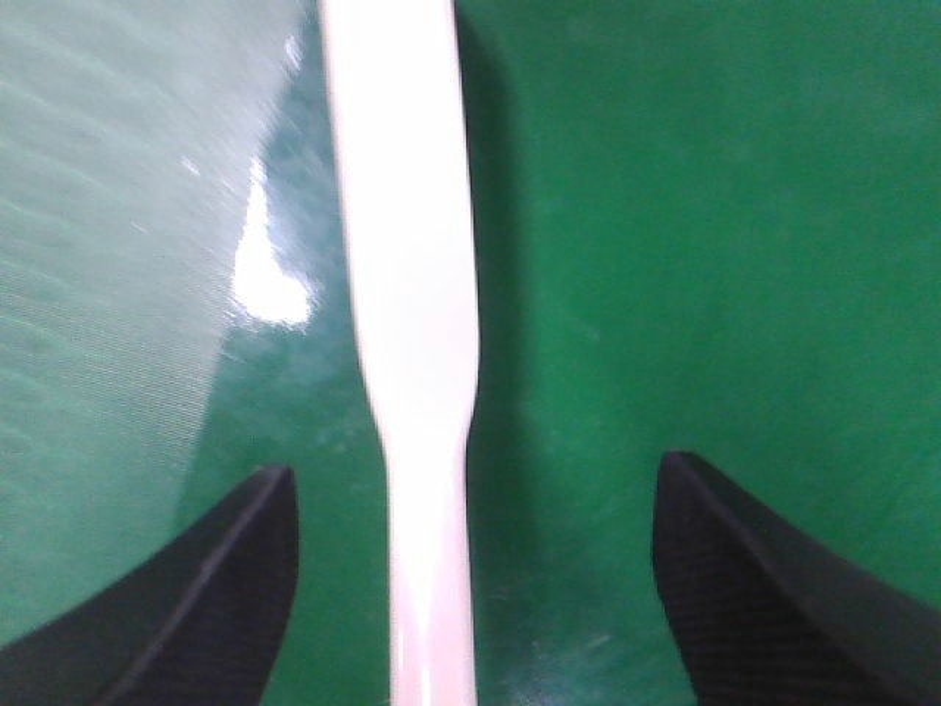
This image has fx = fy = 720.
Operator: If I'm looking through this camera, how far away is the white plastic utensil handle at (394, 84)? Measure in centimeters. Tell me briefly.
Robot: Close to 22.1 cm.
